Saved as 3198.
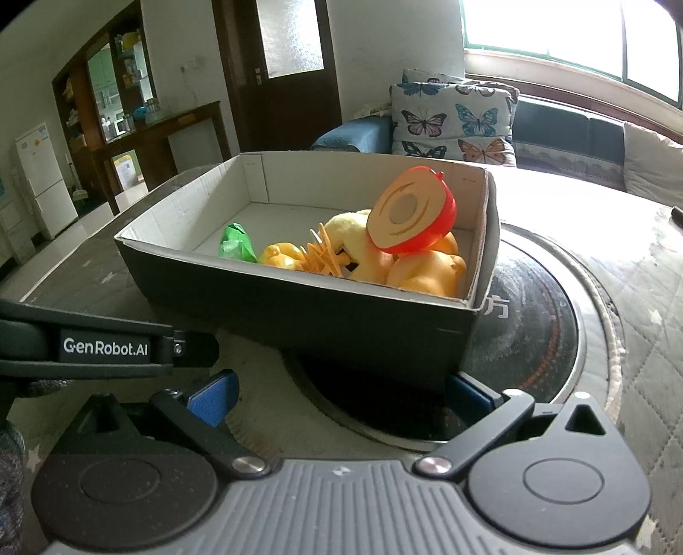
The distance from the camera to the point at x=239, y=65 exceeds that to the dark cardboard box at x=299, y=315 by one hundred sixty-one centimetres.
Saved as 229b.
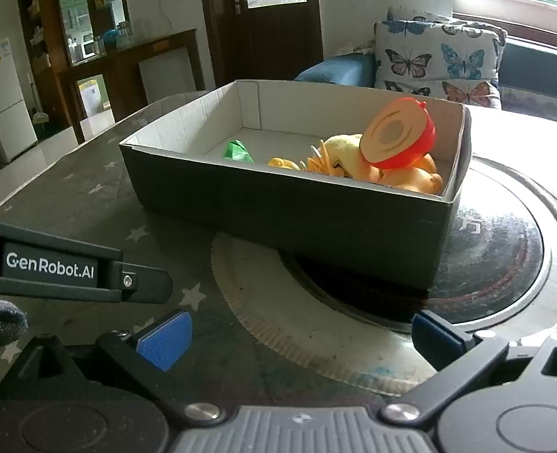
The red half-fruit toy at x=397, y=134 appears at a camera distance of twenty-two centimetres.
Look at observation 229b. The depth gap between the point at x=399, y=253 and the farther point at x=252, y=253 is six centimetres.
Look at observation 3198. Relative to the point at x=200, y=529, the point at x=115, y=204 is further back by one hundred ninety centimetres.
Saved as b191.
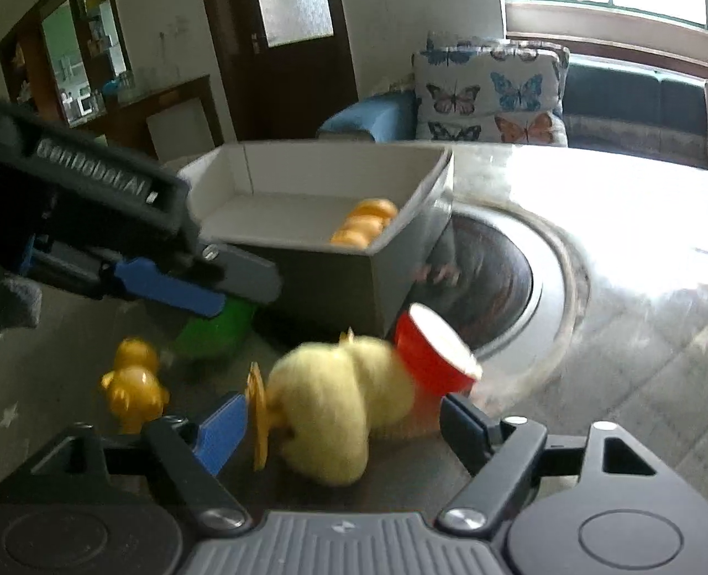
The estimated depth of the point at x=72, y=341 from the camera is thirty centimetres.
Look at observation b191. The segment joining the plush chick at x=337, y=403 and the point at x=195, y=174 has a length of thirty-six centimetres.
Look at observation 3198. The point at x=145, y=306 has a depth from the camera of twenty-six centimetres.
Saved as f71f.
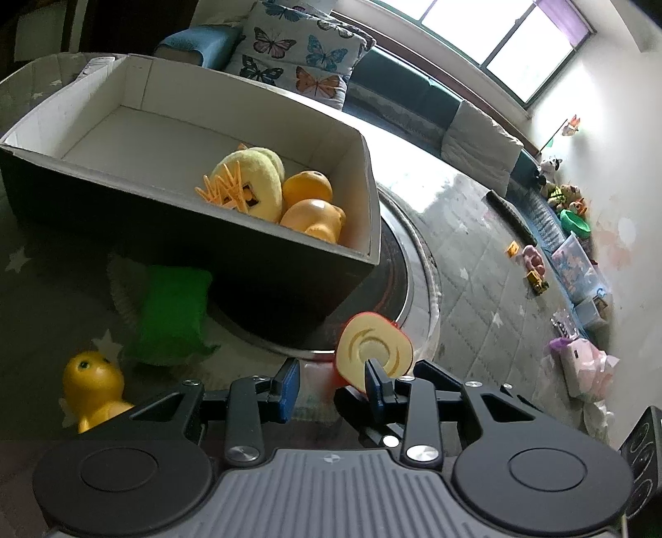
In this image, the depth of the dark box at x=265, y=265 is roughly eighteen centimetres.
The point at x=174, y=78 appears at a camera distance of twenty-two centimetres.
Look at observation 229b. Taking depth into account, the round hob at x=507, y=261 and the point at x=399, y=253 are ten centimetres apart.
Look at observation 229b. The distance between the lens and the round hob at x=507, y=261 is twenty-one centimetres.
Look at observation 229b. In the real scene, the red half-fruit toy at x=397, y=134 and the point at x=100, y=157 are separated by forty-four centimetres, point to point.
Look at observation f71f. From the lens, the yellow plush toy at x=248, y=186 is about twenty centimetres away.
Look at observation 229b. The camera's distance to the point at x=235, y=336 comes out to nineteen centimetres.
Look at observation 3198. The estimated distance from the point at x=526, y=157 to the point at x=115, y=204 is two hundred seventy-nine centimetres.
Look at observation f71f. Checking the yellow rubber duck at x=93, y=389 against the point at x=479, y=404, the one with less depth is the point at x=479, y=404.
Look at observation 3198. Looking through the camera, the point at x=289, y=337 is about eighteen centimetres away.
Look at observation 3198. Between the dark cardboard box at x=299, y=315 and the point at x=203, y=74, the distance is two hundred fifty-three centimetres.
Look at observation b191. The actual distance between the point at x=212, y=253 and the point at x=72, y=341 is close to twenty-seven centimetres.
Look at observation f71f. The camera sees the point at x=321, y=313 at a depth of twenty-two centimetres.
